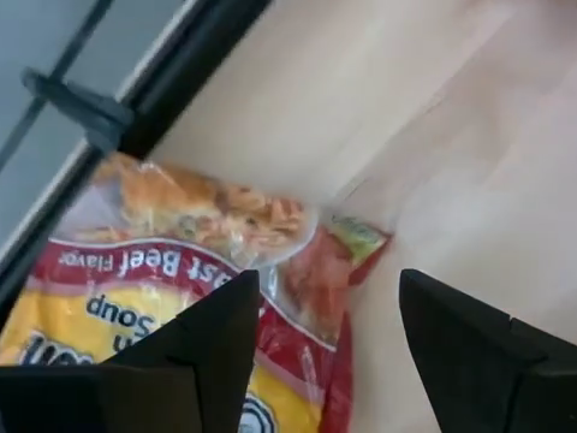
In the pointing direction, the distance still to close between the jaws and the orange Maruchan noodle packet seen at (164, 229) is 55 millimeters.
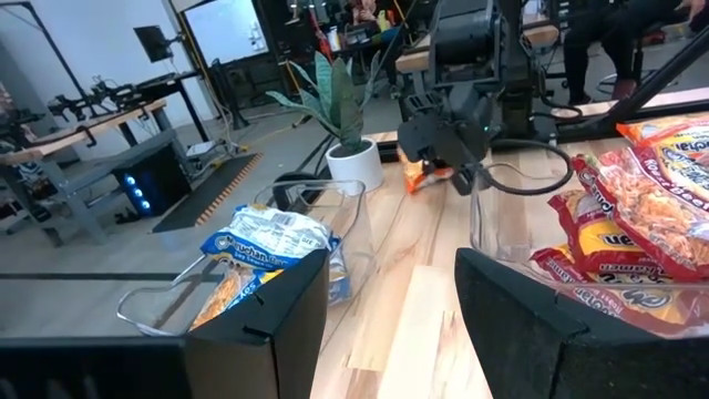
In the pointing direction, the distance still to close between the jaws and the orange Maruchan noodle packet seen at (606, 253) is 172 millimeters.
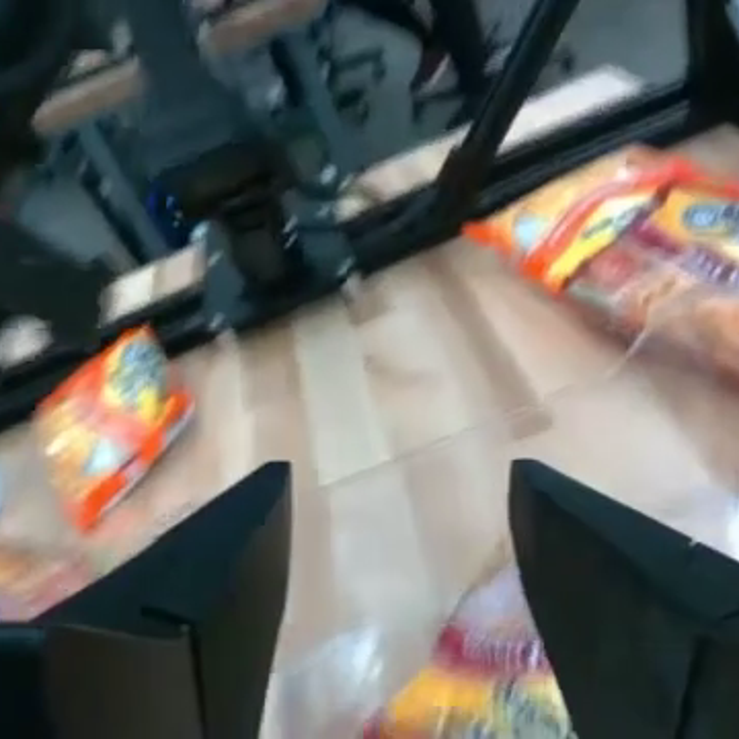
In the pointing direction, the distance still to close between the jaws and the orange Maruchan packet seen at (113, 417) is 319 millimeters.
